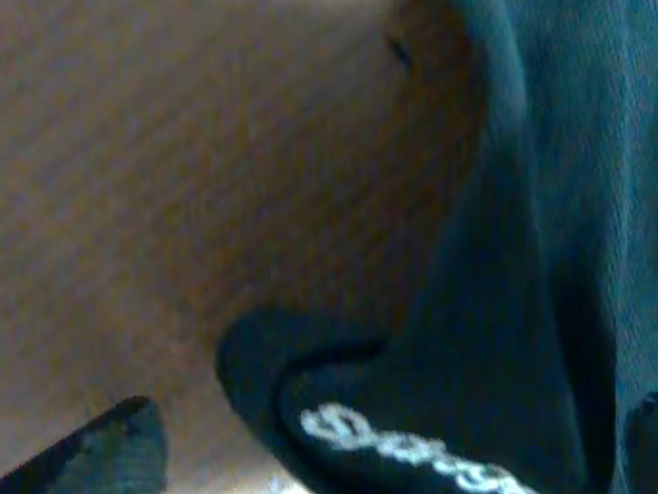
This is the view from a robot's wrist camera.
Centering the tool tip on the white logo seen at (336, 425) calls for a sideways translation of 0.8 cm left.
The distance between the camera and the white logo seen at (336, 425) comes out to 8.6 cm.
